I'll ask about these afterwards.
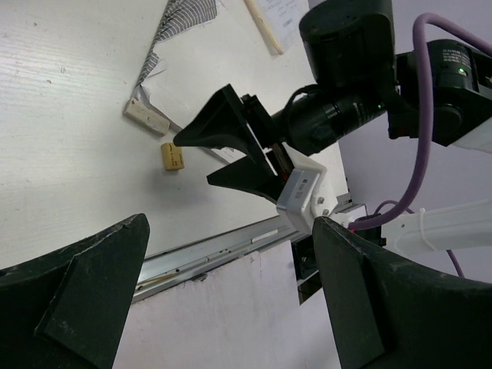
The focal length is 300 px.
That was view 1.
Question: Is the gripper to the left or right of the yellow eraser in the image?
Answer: right

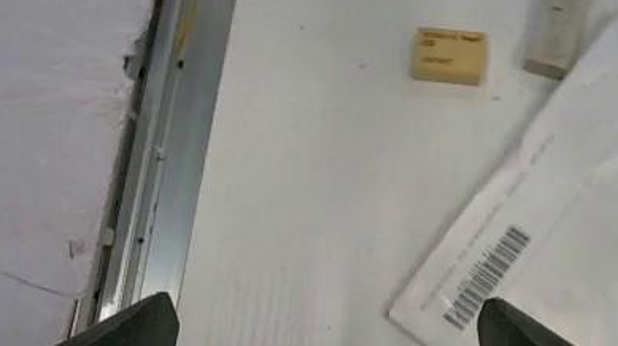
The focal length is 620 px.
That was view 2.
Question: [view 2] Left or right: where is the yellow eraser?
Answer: right

